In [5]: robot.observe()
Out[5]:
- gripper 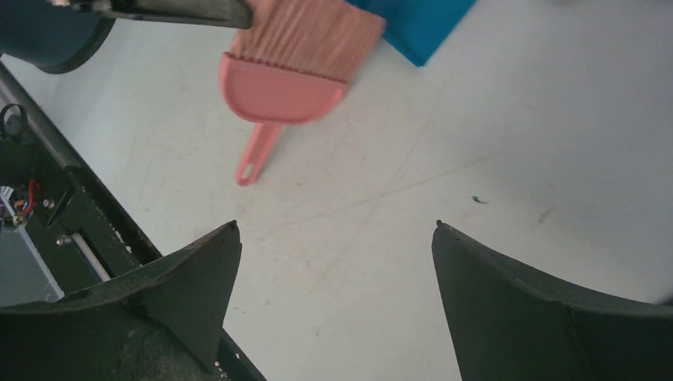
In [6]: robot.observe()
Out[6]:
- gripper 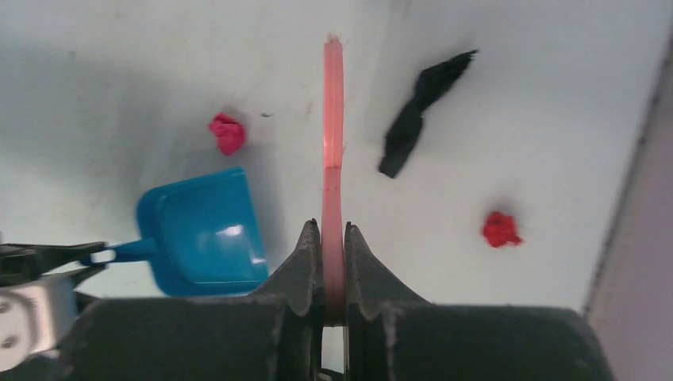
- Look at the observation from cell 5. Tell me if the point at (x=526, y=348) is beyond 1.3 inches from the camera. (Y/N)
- Y
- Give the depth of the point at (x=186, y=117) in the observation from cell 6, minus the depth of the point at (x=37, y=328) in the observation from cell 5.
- 12.8 inches
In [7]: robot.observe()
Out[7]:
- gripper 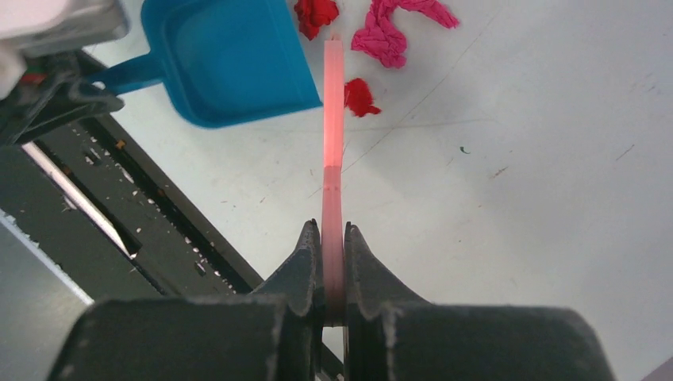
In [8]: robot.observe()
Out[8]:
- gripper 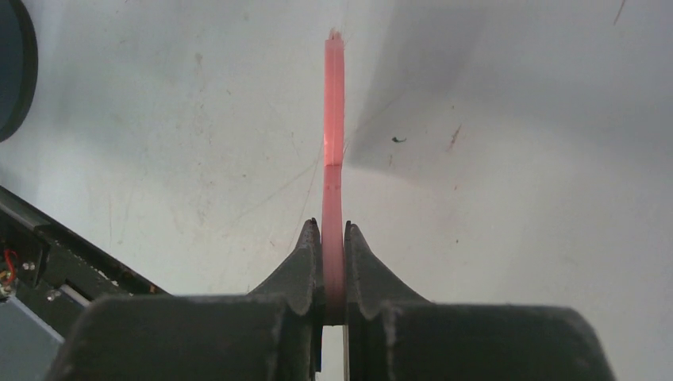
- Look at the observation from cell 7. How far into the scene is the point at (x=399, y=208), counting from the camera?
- about 14.3 inches
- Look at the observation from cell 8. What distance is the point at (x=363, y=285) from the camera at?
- about 3.3 inches
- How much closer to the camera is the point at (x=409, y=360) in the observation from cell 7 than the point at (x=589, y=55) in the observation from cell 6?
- 11.6 inches
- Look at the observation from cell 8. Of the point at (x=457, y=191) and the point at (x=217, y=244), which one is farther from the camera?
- the point at (x=217, y=244)
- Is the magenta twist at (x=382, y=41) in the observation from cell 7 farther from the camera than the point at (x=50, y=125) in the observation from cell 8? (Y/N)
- N
